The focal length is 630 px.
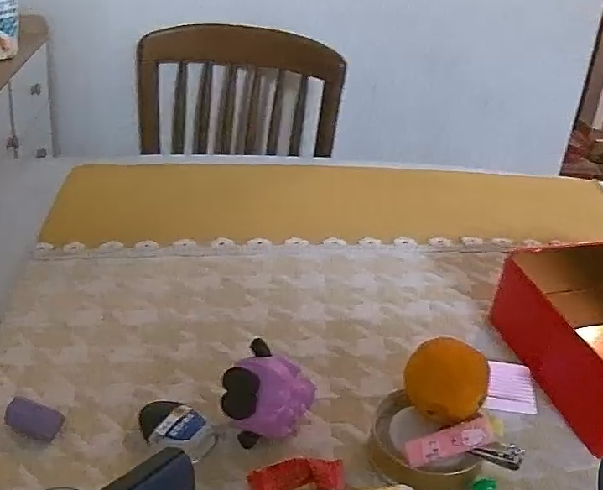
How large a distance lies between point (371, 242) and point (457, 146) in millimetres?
1003

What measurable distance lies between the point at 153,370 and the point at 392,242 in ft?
0.899

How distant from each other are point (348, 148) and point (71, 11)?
0.717m

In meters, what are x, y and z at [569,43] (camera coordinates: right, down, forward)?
(0.644, -0.517, 1.404)

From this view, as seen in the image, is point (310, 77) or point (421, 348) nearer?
point (421, 348)

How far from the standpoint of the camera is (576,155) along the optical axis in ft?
9.673

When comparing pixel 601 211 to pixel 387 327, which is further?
pixel 601 211

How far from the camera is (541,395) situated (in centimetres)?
43.5

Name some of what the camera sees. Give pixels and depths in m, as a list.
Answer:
- purple plush toy (271,399): 0.369 m
- pink notepad (512,388): 0.434 m
- nail clipper (499,456): 0.346 m
- wooden chair (241,93): 1.346 m
- shallow round tin (448,478): 0.342 m
- orange (444,380): 0.357 m

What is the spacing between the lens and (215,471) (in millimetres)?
364

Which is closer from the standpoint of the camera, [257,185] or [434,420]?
[434,420]

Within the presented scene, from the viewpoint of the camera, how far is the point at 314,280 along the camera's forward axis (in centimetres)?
54.4

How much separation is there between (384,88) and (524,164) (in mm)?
451

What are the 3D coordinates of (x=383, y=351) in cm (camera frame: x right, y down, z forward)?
(6.2, 8.1, 47.2)

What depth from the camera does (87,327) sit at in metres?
0.468

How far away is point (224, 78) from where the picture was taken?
1319mm

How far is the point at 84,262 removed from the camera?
1.782ft

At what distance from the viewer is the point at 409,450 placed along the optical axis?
34.6 cm
